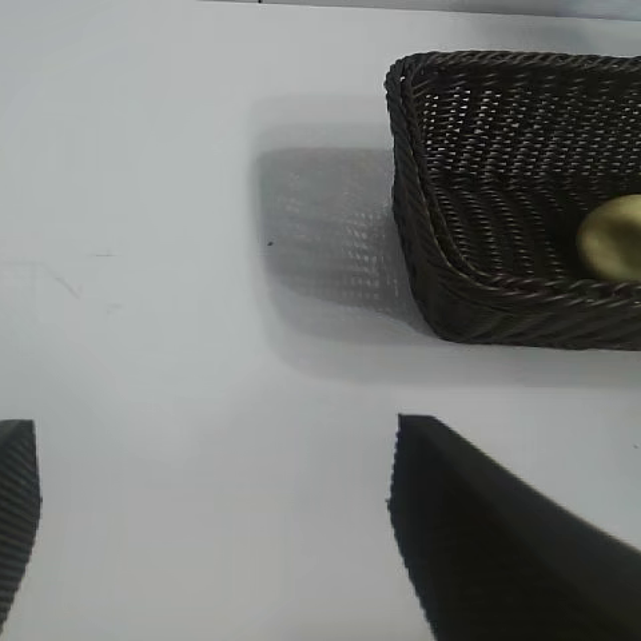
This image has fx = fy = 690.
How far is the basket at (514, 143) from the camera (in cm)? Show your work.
Real span ≈ 18.7 cm
Opposite edges: (513, 52), (513, 343)
Apparent span = 343 - 52 = 291 px
Distance = focal length × real span / apparent span = 690 × 18.7 / 291 = 44.3 cm
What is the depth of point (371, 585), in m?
0.338
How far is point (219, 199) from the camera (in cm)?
49.8
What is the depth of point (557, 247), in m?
0.462
